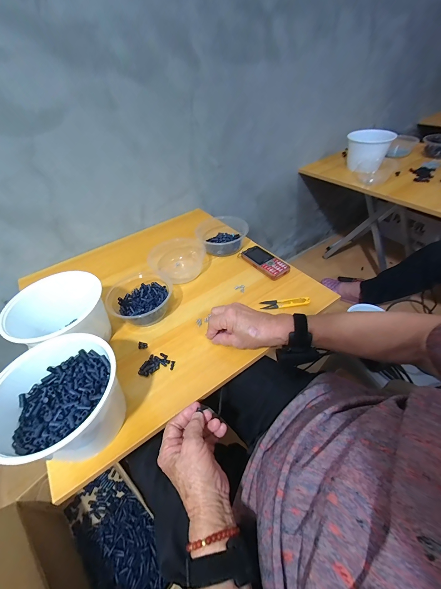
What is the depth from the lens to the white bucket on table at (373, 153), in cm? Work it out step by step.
Opposite edges: (347, 136), (397, 136)
Actual size across the line of sight ≈ 18.9 cm
Apparent size = 397 - 347 = 50 px
Focal length ≈ 250 px
Depth = focal length · actual size / apparent size = 250 · 18.9 / 50 = 94.5 cm
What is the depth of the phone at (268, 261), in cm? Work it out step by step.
Opposite edges: (247, 248), (284, 275)
Actual size across the line of sight ≈ 11.6 cm
Apparent size = √((284 - 247)² + (275 - 248)²) = 46 px
Depth = focal length · actual size / apparent size = 250 · 11.6 / 46 = 63.0 cm
